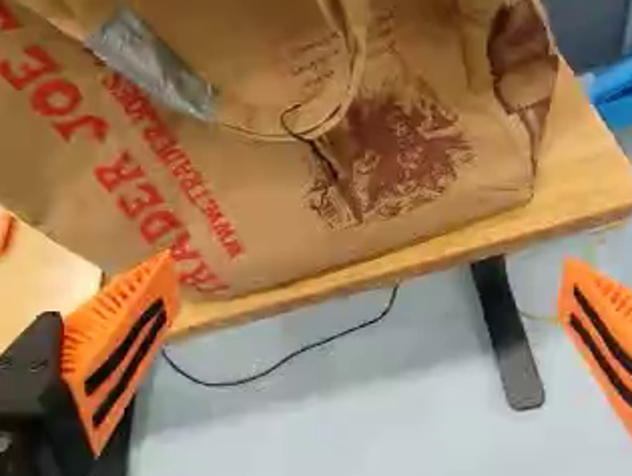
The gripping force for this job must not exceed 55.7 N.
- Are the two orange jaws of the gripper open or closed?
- Open
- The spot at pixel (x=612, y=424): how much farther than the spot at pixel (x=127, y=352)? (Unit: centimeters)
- 69.6 cm
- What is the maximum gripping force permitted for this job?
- 55.7 N
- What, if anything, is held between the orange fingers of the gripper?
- Nothing
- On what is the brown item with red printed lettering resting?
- A wooden tabletop
